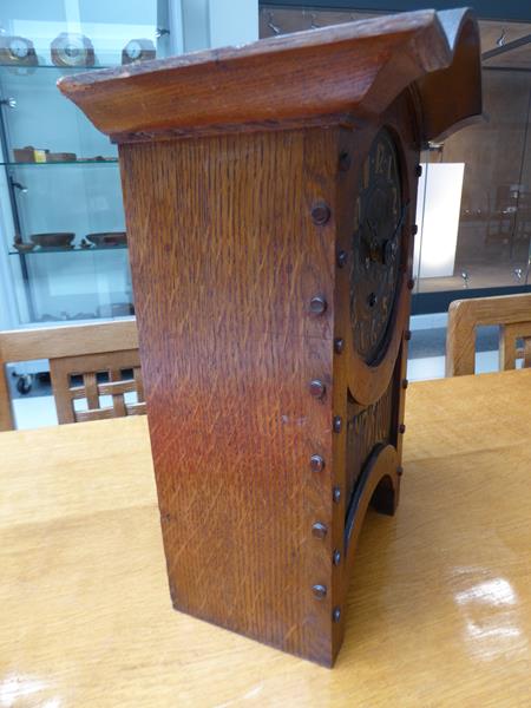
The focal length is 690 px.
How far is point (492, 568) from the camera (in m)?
0.622
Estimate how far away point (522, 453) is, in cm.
81.1
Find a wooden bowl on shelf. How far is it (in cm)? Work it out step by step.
Position in the image: (53, 240)
Edges: (31, 238), (74, 237)
Span in the image = √((74 − 31)² + (238 − 237)²) = 43 px
True span ≈ 13.5 cm
Distance from the camera = focal length × true span / span in the image = 690 × 13.5 / 43 = 216.6 cm
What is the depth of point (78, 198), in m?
2.249
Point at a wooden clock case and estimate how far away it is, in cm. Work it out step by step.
Position in the image: (271, 299)
Edges: (253, 634), (295, 34)
Span in the image = √((295 − 253)² + (634 − 34)²) = 601 px
True span ≈ 43.3 cm
Distance from the camera = focal length × true span / span in the image = 690 × 43.3 / 601 = 49.7 cm
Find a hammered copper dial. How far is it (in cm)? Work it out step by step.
Position in the image: (377, 247)
Edges: (367, 362), (384, 129)
Span in the image = √((384 − 367)² + (362 − 129)²) = 234 px
True span ≈ 19.3 cm
Distance from the camera = focal length × true span / span in the image = 690 × 19.3 / 234 = 56.9 cm
